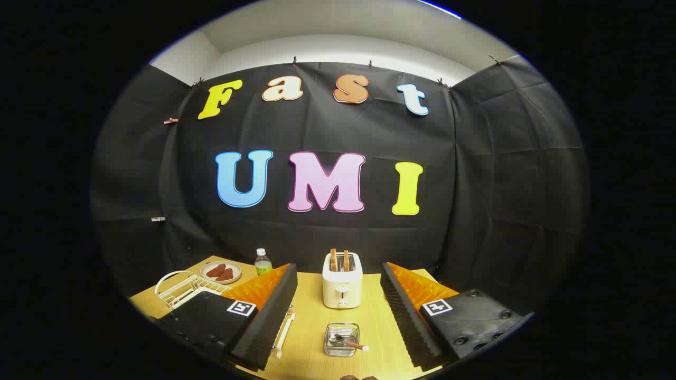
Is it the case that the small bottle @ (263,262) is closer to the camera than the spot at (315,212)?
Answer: yep
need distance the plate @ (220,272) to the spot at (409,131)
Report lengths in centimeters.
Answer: about 116.2 cm
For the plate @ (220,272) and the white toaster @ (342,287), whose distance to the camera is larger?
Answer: the plate
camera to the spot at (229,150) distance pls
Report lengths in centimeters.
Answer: about 69.1 cm
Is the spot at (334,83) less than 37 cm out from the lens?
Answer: nope
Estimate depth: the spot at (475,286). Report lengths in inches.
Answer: about 24.0 in
